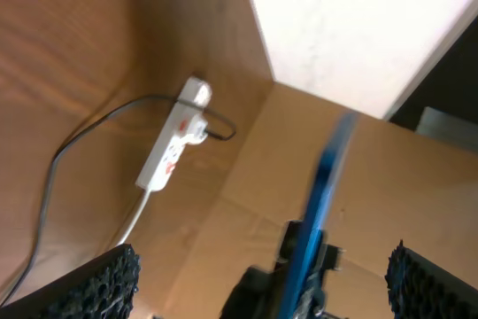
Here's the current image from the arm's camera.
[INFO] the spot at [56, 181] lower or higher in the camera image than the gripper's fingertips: Higher
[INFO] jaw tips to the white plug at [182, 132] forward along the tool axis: 363 millimeters
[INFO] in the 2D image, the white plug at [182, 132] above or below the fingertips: Above
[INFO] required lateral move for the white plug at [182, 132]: Left
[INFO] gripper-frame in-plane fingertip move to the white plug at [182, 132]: Left by 135 millimeters / down by 92 millimeters
